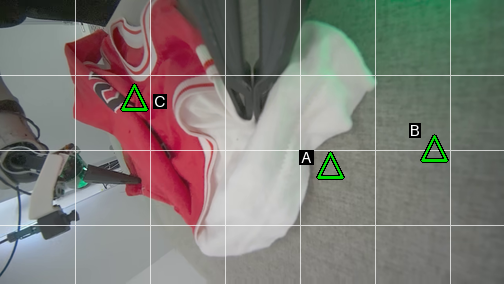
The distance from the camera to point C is 20 centimetres.
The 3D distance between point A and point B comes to 4 centimetres.
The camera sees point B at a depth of 6 centimetres.
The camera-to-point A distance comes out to 9 centimetres.
